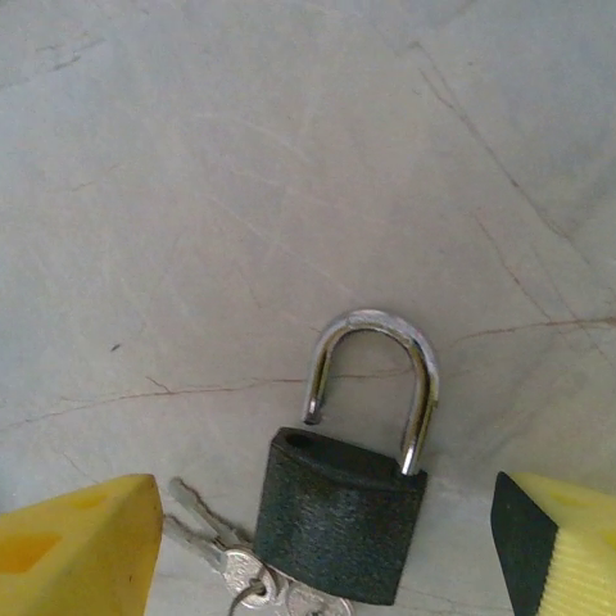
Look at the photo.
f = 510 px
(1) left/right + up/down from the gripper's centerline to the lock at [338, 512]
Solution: 0.1in to the right / 0.1in down
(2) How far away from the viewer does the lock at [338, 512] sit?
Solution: 3.7in
